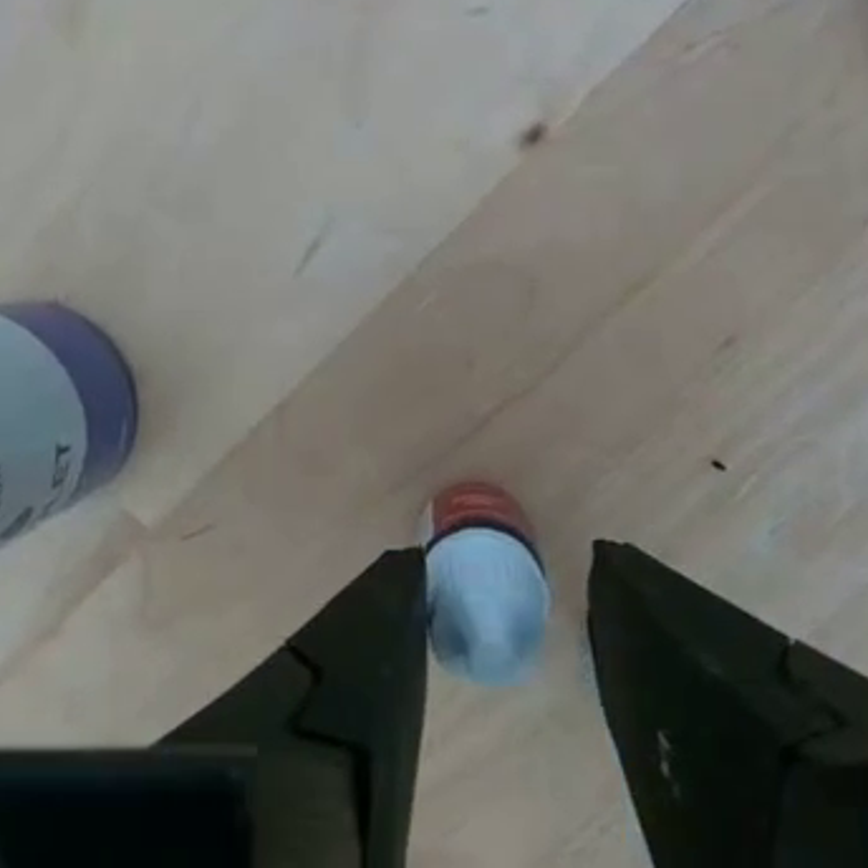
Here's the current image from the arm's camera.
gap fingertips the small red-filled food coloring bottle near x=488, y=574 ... 0.4 inches.
